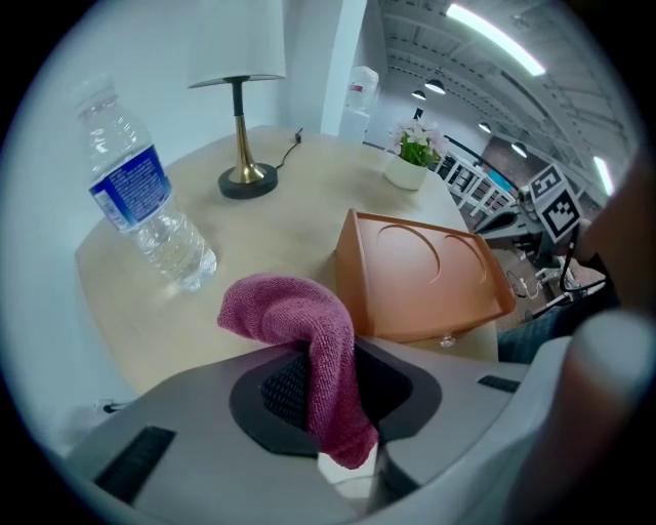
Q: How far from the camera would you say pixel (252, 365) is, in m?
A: Around 0.061 meters.
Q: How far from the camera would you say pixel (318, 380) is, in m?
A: Around 0.077 meters.
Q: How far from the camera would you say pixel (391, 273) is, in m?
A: Around 0.143 meters.
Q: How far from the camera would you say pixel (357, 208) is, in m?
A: Around 0.312 meters.
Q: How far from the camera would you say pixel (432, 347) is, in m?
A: Around 0.169 meters.
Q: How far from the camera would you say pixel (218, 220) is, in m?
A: Around 0.234 meters.
